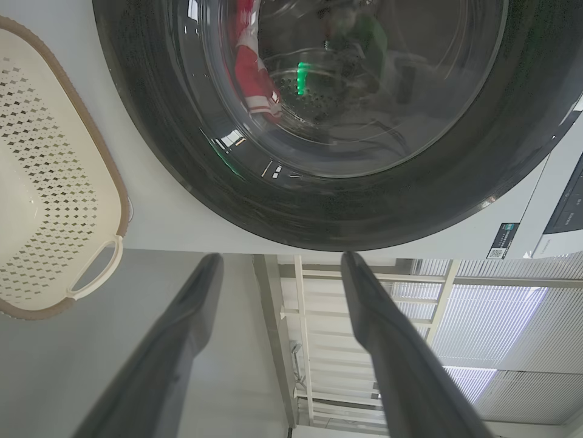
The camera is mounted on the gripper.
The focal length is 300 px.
Input: How far off is the spot at x=255, y=300 from whoever took this picture? In centimetres, please. Roughly is fine. Just the number.
Output: 168
Input: Looking at this photo, what's the depth of the spot at x=361, y=177? In centimetres, please. Roughly is fine. Just the number.
Output: 37
Input: How far is the spot at x=136, y=273 from where the picture was taken? In centimetres, please. Roughly is fine. Just the number.
Output: 68
Input: distance the spot at x=361, y=177 and the spot at x=232, y=80
In centimetres, please. Roughly is fine. Just the number.
Output: 20
